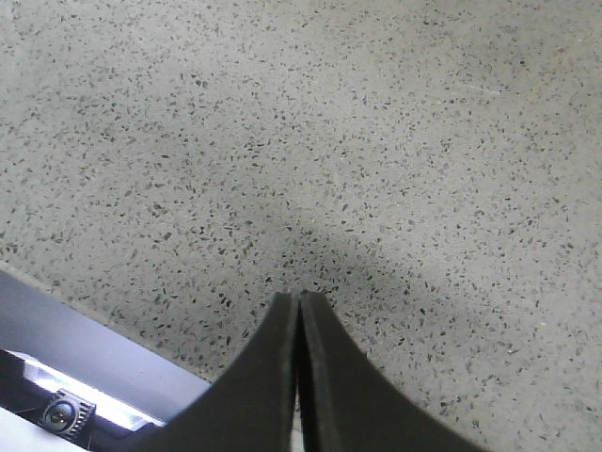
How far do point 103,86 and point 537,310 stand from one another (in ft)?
0.74

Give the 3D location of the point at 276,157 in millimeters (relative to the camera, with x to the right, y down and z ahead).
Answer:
(-11, -27, 222)

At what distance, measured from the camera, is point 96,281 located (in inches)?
7.47

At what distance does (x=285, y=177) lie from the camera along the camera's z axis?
21.9 centimetres

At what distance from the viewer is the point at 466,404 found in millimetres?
194

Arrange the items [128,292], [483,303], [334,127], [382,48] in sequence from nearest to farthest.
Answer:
[128,292], [483,303], [334,127], [382,48]

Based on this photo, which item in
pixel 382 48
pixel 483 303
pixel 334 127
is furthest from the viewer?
pixel 382 48

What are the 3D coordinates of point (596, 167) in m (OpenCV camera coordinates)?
(0.159, -0.025, 0.249)

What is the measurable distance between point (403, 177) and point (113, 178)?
0.14 metres

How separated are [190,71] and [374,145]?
0.325 feet

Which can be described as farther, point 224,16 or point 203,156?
point 224,16

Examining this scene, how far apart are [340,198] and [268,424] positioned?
0.16m

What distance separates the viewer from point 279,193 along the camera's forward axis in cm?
21.6

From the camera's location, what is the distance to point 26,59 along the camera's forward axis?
0.716 ft

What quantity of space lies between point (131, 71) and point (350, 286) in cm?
14.6

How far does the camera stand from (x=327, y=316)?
3.81 inches

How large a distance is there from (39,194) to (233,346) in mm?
104

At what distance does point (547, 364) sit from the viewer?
20.5 cm

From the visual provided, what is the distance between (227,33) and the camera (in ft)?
0.80

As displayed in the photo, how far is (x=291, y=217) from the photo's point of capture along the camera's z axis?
21.2 centimetres

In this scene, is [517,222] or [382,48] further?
[382,48]

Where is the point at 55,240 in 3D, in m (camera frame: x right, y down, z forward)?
(-0.100, 0.011, 0.193)

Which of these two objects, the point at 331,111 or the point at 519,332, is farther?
the point at 331,111
